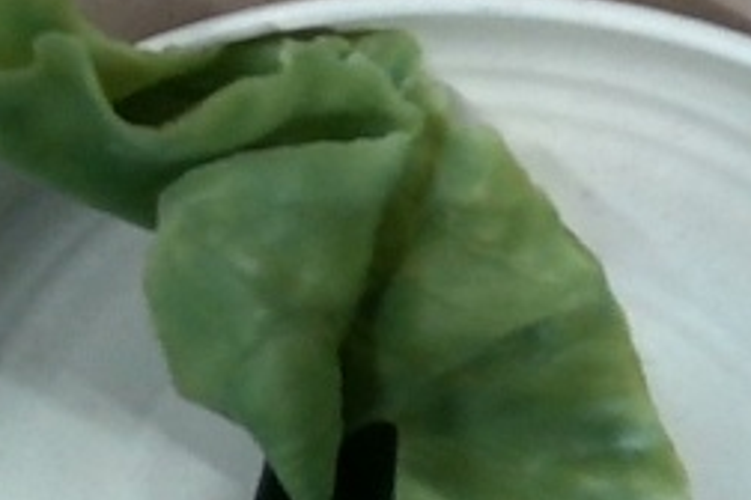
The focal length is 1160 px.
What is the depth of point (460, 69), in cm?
13.9
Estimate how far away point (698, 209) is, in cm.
14.7
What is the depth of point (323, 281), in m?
0.13
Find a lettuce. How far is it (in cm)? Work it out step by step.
Pixel: (359, 263)
Endpoints: (168, 361), (440, 85)
Span in pixels = √((440 - 168)² + (361 - 85)²) = 388 px
Physical span ≈ 4.4 cm
Distance from the camera = focal length · physical span / span in pixels = 1160 · 4.4 / 388 = 13.2 cm
